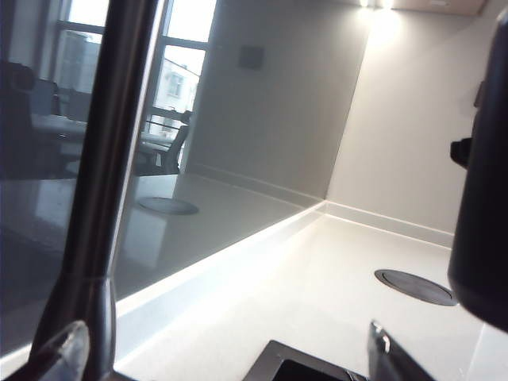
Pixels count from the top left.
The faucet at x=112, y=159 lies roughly 0.11 m from the fingertips.
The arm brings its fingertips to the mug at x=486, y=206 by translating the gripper 0.09 m right, 0.01 m up and 0.04 m forward.
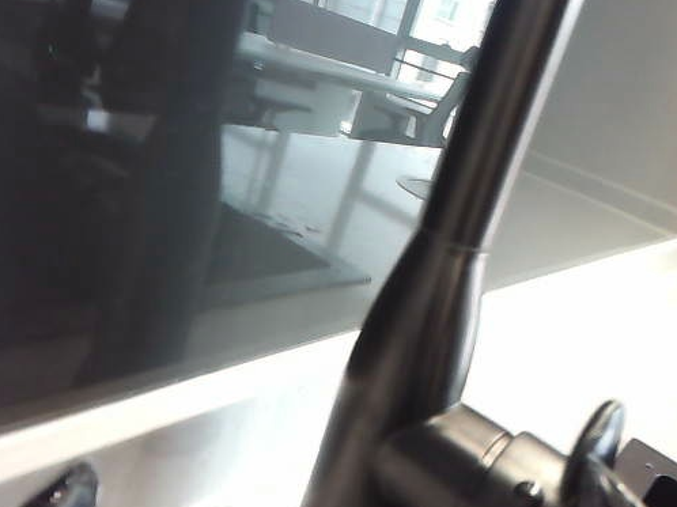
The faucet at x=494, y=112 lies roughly 0.12 m from the fingertips.
